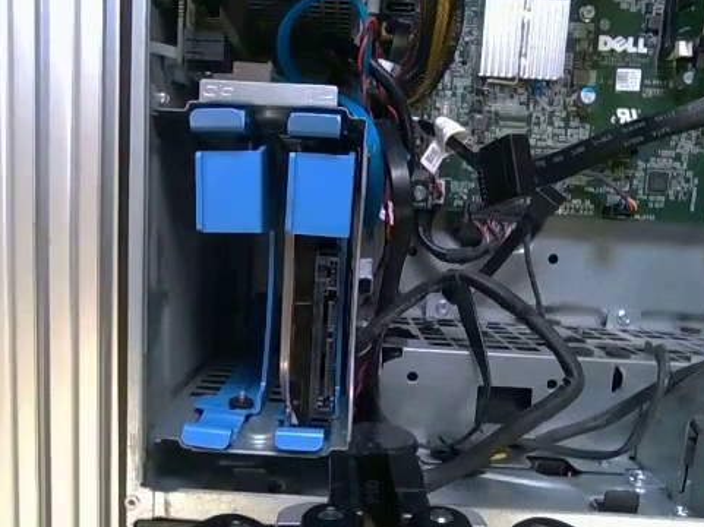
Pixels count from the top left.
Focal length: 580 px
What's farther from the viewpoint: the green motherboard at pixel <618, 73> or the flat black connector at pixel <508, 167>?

Farther: the green motherboard

